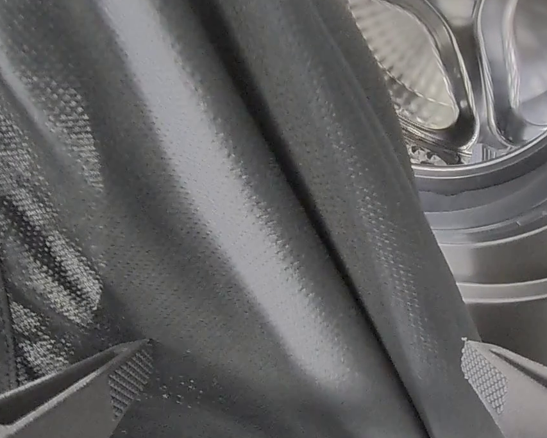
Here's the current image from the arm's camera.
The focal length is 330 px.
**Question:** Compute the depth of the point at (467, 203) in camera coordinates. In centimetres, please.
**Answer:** About 22.6cm from the camera.

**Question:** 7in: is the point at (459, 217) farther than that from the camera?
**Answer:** yes

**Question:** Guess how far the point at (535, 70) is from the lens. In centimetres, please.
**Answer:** It's roughly 33.4cm from the lens.

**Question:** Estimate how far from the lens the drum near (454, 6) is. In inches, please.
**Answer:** Roughly 13.2in from the viewpoint.

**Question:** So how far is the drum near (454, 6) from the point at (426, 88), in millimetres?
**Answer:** Estimated: 133mm.

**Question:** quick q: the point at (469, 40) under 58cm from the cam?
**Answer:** yes

